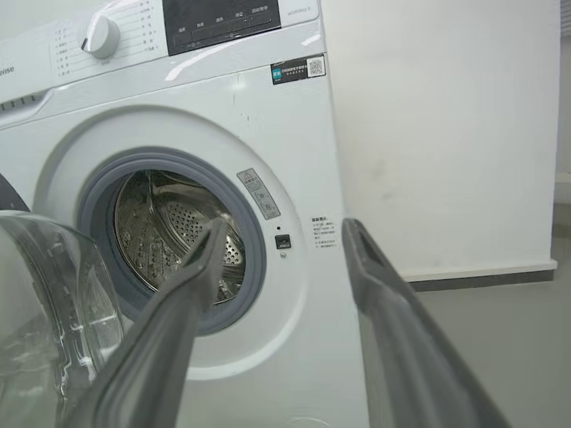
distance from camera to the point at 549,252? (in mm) 970
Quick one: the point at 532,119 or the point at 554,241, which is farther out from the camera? point at 554,241
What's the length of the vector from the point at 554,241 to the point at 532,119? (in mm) 655
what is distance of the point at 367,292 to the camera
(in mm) 83
